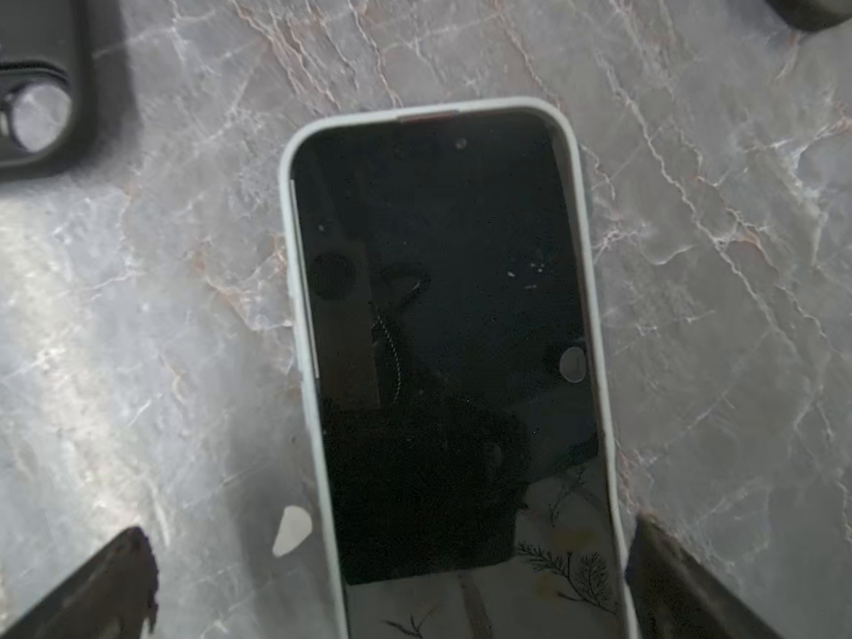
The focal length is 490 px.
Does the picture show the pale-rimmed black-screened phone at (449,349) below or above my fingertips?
above

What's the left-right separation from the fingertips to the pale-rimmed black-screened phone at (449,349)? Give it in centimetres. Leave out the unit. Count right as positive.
1.7

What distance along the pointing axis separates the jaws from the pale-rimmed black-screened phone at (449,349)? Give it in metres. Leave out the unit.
0.042

